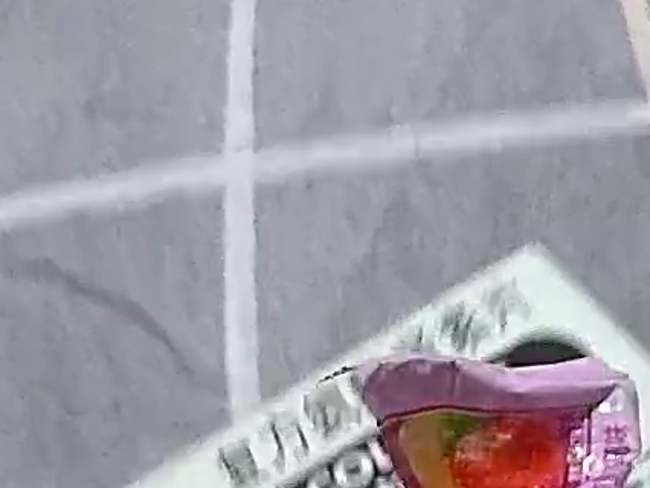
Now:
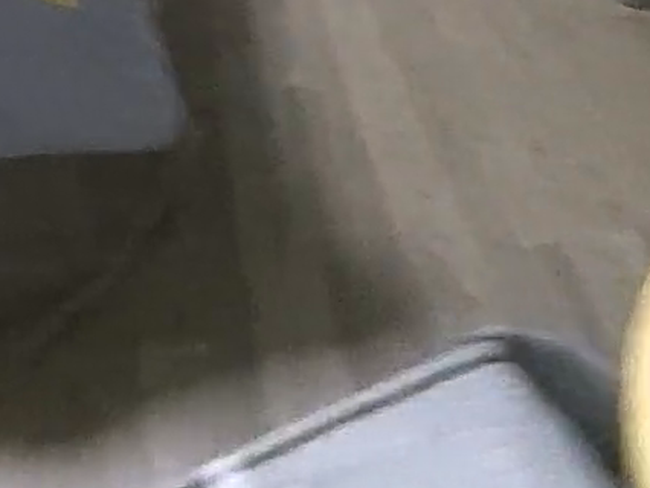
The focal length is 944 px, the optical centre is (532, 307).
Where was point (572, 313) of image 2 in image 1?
out of view
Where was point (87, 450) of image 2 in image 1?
out of view
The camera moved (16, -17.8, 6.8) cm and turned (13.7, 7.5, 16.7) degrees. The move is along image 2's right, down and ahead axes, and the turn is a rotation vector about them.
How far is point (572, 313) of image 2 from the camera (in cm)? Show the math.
Same point in image 1: out of view, so can't triangulate
Depth by eye ≈ 66.2 cm
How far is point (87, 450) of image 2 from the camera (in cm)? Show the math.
Same point in image 1: out of view, so can't triangulate
Depth by eye ≈ 58.5 cm
